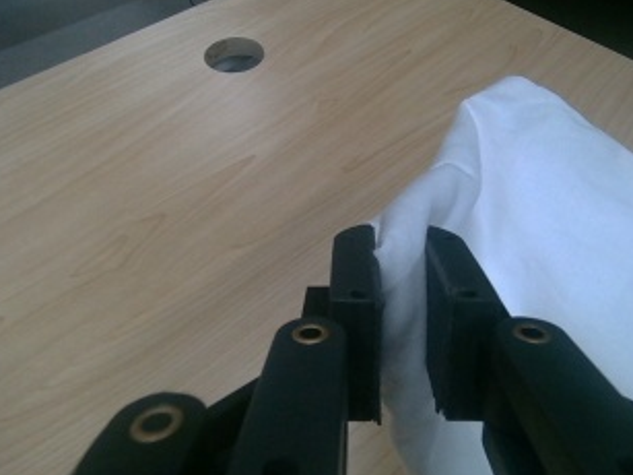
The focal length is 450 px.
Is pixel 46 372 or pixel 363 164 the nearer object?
pixel 46 372

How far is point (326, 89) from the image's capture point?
353 mm

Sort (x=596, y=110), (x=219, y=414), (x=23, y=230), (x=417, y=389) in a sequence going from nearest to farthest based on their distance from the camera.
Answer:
(x=219, y=414) < (x=417, y=389) < (x=23, y=230) < (x=596, y=110)

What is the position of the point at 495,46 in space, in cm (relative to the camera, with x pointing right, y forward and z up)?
(15.9, 38.5, 16.9)

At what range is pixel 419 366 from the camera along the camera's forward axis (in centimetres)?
9.7

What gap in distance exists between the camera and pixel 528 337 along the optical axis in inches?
2.71

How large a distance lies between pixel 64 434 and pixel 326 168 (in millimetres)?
207

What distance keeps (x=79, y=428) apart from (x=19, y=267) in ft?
0.346

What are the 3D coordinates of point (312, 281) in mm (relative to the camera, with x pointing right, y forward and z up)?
(-2, 257, -25)

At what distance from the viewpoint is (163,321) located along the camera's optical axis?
246 mm

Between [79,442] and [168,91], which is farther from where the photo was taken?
[168,91]

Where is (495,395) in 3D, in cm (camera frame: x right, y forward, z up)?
(2.9, 7.1, -2.6)

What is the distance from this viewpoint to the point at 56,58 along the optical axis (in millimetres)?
1345

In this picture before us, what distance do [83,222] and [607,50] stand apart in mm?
445

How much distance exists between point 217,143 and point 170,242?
85 mm

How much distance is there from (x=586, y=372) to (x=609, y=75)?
40.3 cm

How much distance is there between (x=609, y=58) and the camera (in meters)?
0.374

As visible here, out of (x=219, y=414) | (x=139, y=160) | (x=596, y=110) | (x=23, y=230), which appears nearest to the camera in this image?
(x=219, y=414)

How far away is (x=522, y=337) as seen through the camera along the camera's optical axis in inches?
2.64

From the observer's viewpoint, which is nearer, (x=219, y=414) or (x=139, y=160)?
(x=219, y=414)

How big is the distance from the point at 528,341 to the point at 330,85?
321 mm

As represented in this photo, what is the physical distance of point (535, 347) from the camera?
0.210 feet

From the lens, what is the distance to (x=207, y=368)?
0.757ft
